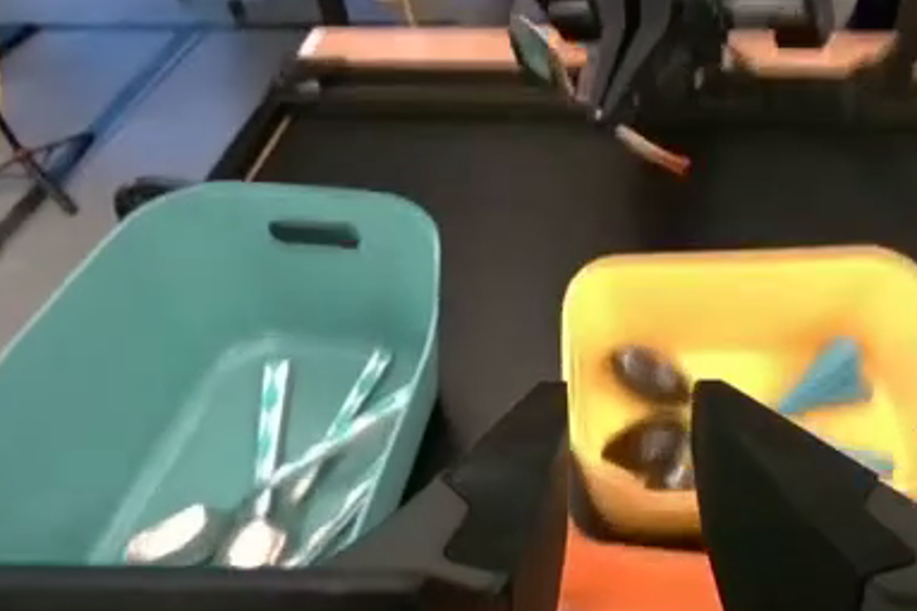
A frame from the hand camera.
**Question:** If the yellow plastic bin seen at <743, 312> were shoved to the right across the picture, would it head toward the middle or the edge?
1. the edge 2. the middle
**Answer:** 1. the edge

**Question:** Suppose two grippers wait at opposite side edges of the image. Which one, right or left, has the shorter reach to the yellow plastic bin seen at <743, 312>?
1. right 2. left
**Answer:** 1. right

